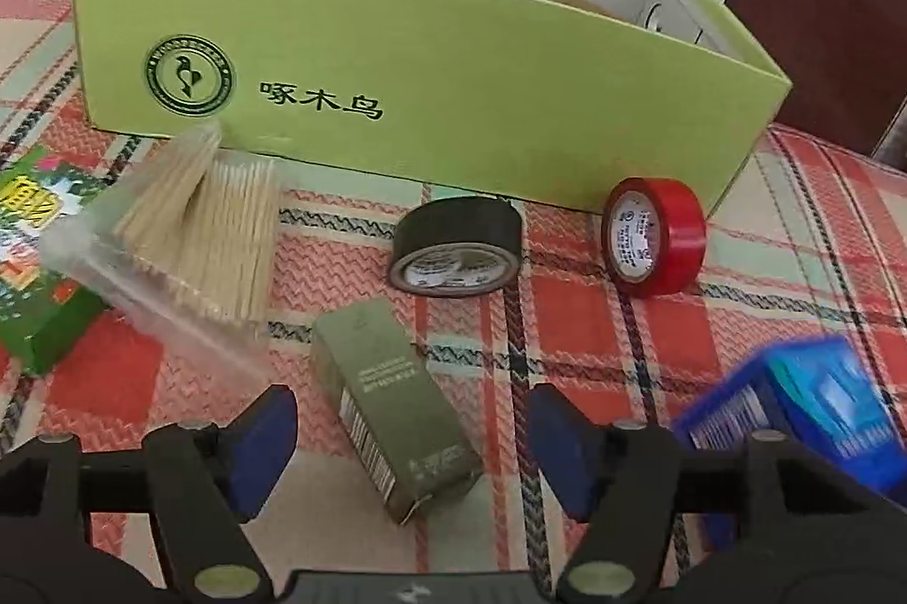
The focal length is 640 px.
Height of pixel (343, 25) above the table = 6.5 cm
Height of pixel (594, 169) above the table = 2.5 cm
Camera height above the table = 16.8 cm
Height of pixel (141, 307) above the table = 2.4 cm
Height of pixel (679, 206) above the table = 4.2 cm
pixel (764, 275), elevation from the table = 0.0 cm
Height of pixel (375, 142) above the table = 1.7 cm
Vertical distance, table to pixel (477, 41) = 6.9 cm
